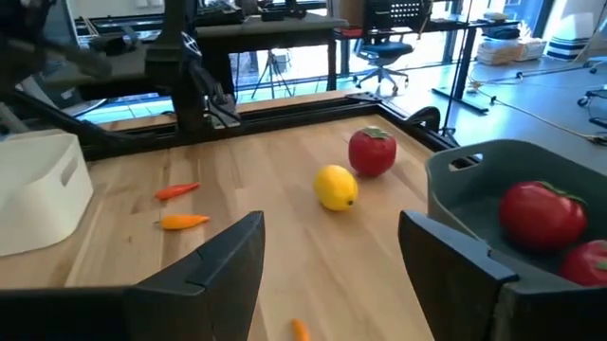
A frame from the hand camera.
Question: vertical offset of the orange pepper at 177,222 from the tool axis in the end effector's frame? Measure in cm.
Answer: down 12.5

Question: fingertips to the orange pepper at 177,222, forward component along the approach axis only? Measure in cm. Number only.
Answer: 21.6

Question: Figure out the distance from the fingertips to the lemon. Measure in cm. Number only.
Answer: 25.1

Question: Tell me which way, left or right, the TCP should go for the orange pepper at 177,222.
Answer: left

